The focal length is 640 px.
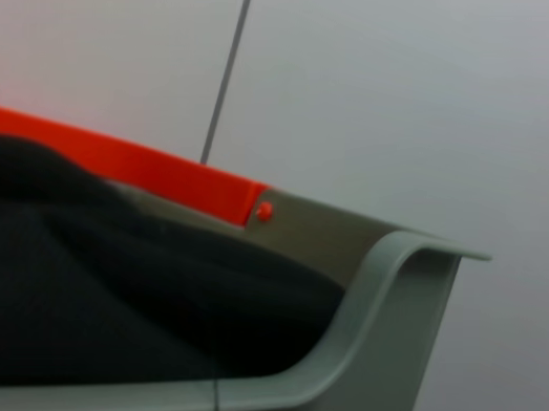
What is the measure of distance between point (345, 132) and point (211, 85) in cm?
9.3

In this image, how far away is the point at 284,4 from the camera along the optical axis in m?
0.41

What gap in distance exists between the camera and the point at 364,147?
426 mm

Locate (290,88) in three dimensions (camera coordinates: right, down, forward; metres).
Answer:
(0.010, -0.076, 0.411)

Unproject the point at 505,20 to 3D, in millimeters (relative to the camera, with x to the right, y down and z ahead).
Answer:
(160, -129, 444)

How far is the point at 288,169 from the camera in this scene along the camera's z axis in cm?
41.6

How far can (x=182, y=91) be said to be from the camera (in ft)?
1.30

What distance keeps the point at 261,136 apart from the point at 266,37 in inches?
2.49

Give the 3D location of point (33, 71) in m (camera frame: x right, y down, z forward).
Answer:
(-0.139, -0.077, 0.370)

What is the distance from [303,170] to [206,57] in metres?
0.10

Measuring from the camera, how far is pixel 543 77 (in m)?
0.46

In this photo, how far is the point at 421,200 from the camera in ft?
1.45

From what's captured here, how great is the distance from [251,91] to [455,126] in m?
0.15

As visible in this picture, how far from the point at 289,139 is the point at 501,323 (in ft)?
0.67

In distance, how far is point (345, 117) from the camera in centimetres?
42.1

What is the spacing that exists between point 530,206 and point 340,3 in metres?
0.20

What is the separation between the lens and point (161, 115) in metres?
0.40

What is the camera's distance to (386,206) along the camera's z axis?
0.43 metres
